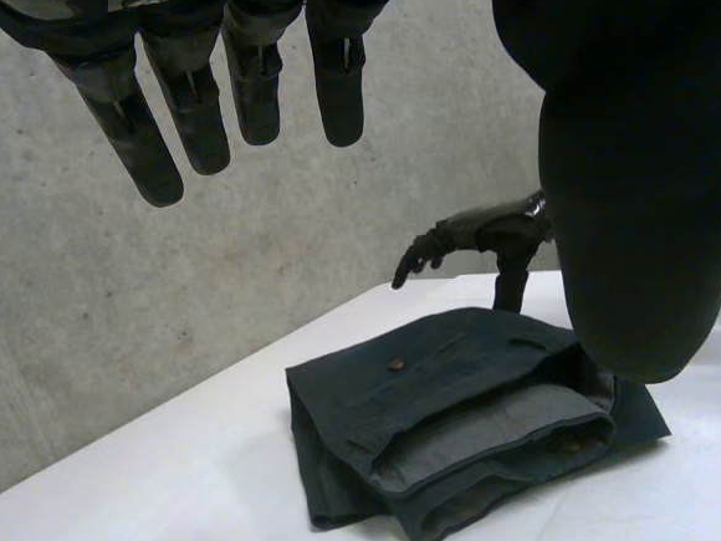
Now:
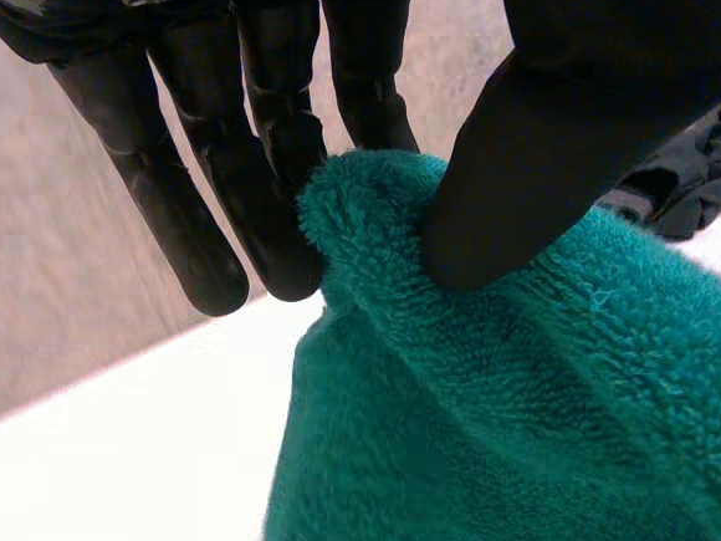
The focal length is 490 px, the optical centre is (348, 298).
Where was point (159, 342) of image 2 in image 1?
[29, 475]
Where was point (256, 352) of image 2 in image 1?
[152, 481]
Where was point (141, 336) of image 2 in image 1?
[4, 470]
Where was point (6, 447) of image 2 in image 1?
out of view
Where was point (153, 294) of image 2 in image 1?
[22, 417]
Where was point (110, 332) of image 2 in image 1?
out of view
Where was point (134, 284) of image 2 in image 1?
out of view
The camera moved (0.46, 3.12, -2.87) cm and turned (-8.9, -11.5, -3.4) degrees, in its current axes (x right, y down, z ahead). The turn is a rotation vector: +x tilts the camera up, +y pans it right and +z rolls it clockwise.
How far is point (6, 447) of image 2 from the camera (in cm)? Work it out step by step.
Match in image 1: out of view, so can't triangulate
Depth by eye ≈ 52.3 cm
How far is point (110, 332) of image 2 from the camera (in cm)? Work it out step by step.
Match in image 1: out of view, so can't triangulate
Depth by eye ≈ 64.9 cm
